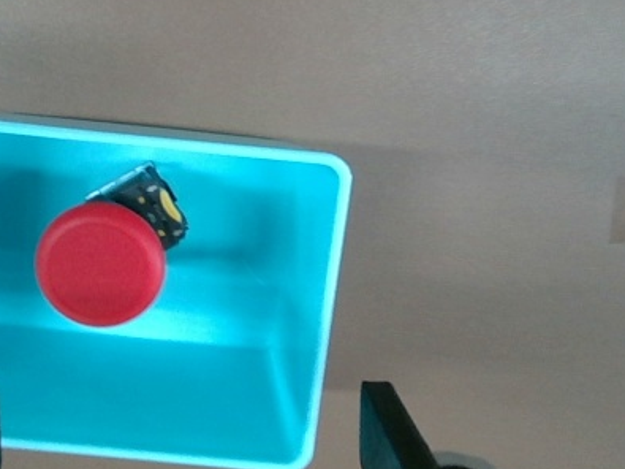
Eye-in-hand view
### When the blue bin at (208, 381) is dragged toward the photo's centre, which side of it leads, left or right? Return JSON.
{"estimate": "right"}

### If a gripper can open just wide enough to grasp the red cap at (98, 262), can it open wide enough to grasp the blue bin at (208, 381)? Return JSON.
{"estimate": "no"}

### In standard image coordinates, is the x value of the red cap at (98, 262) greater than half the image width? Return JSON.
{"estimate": "no"}

